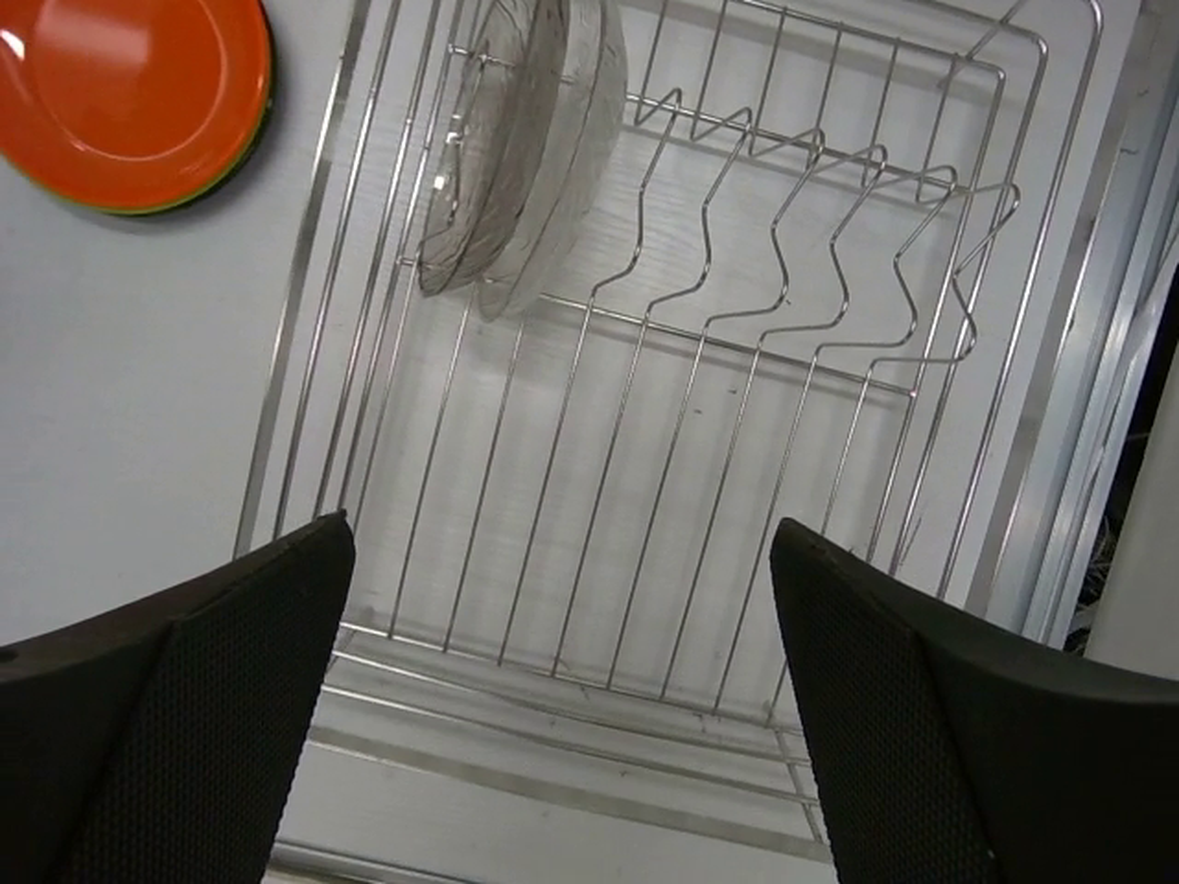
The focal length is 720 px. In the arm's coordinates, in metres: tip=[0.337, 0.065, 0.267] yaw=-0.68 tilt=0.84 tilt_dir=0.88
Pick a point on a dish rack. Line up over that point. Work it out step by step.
Dish rack: at (776, 330)
Where the gripper would land: (574, 460)
Offset right in the image ~ 0.110 m
Offset up in the image ~ 0.072 m
Image right, in the arm's axes = (cos(yaw), sin(yaw)) = (cos(-0.68), sin(-0.68)) = (0.778, -0.629)
Image up, in the arm's axes = (-sin(yaw), cos(yaw)) = (0.629, 0.778)
Move = offset right * image right + offset up * image up = 0.110 * (0.778, -0.629) + 0.072 * (0.629, 0.778) = (0.131, -0.013) m
Target = tip + move = (0.337, 0.065) + (0.131, -0.013) = (0.468, 0.052) m
Length of the move = sqrt(0.131**2 + (-0.013)**2) = 0.132 m
Lined up already (within 0.02 m)? 0.132 >= 0.02, so no
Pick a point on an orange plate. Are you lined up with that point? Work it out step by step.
Orange plate: at (133, 100)
Where the gripper would land: (574, 460)
Offset right in the image ~ -0.229 m
Offset up in the image ~ 0.186 m
Image right, in the arm's axes = (cos(yaw), sin(yaw)) = (cos(-0.68), sin(-0.68)) = (0.778, -0.629)
Image up, in the arm's axes = (-sin(yaw), cos(yaw)) = (0.629, 0.778)
Move = offset right * image right + offset up * image up = -0.229 * (0.778, -0.629) + 0.186 * (0.629, 0.778) = (-0.061, 0.289) m
Target = tip + move = (0.337, 0.065) + (-0.061, 0.289) = (0.276, 0.354) m
Length of the move = sqrt((-0.061)**2 + 0.289**2) = 0.295 m
Lined up (within 0.02 m)? 0.295 >= 0.02, so no
